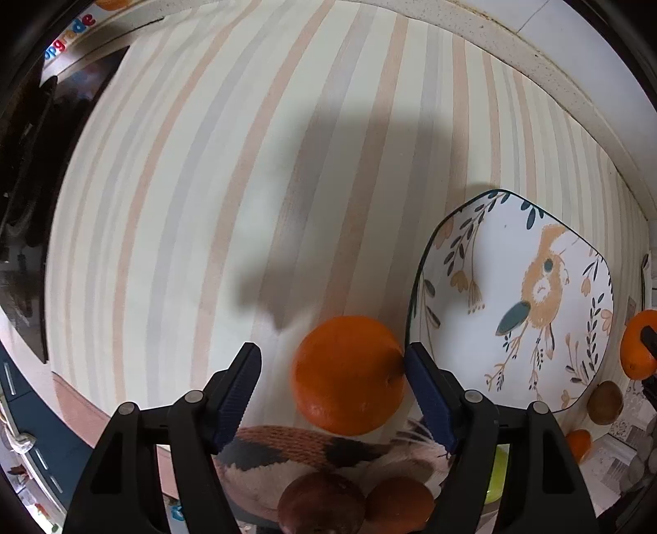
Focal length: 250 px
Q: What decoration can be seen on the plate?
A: It has an orange-brown bird surrounded by leafy sprigs and a dark rim.
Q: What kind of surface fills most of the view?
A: A striped, cloth-covered tabletop
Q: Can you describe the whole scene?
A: A wide-angle view looks down on a table with a pale striped covering, with black gripper fingers reaching in from the bottom edge. A bright orange fruit sits between the fingertips, next to a white decorated plate. More round, produce-like items lie along the bottom and right, and dark blue cabinet fronts show at the lower left.
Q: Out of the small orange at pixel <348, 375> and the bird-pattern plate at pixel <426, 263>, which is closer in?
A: the small orange
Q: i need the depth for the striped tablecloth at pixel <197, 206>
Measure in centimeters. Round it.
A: 14 cm
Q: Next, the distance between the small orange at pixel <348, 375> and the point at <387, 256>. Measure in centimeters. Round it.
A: 8 cm
